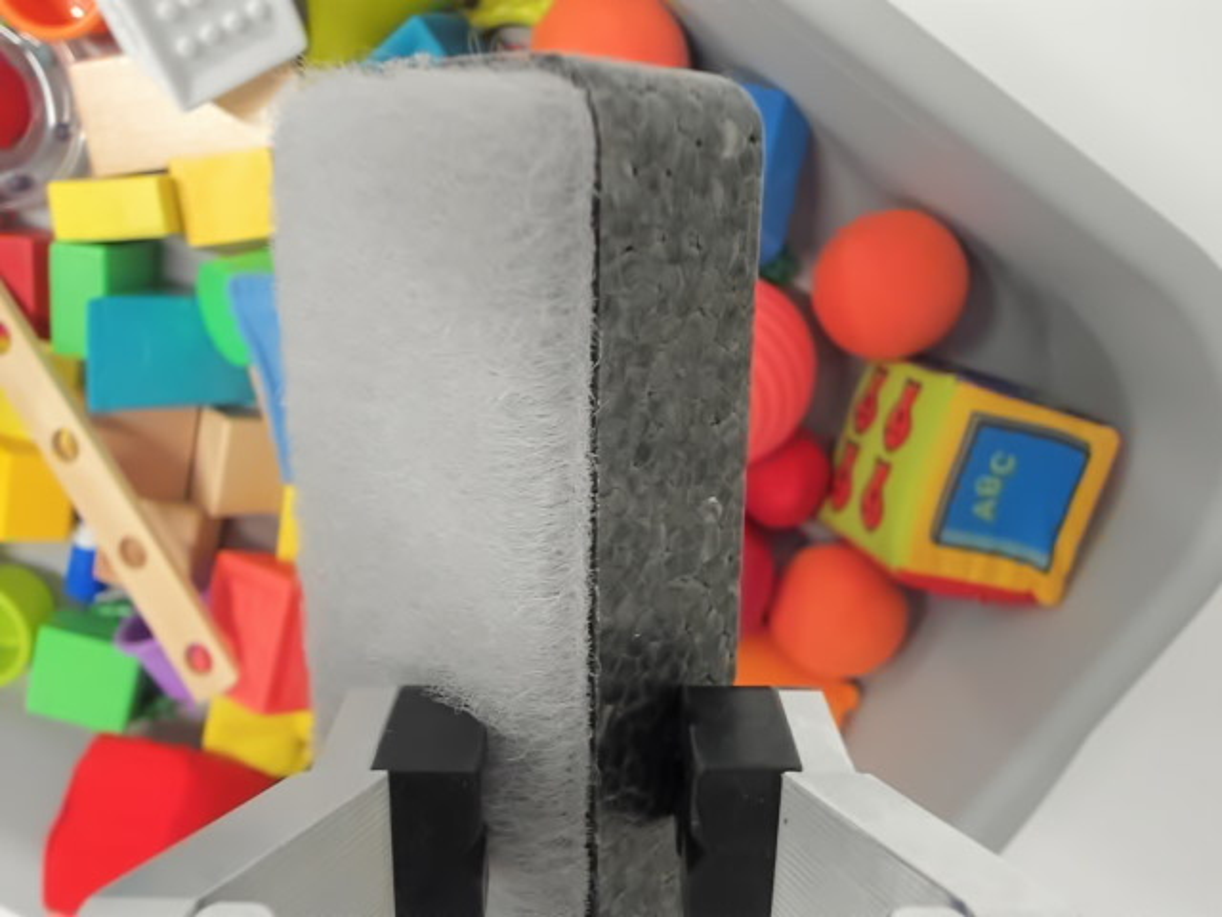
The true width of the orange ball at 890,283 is 60 mm.
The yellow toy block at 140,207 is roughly 23 mm across.
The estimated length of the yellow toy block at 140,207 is 49 mm.
